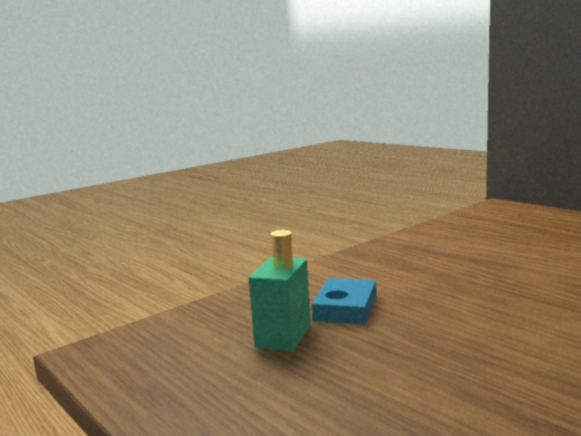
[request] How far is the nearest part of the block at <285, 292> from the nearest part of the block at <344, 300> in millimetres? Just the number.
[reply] 8
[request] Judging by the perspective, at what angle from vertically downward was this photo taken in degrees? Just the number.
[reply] 75
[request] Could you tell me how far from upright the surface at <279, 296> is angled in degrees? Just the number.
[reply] 0
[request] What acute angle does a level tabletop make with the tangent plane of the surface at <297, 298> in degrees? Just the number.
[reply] 90
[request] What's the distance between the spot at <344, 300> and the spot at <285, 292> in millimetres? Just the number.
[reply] 103
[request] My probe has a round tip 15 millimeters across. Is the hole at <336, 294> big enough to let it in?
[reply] Yes
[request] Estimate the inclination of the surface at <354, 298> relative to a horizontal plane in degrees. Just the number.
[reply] 1
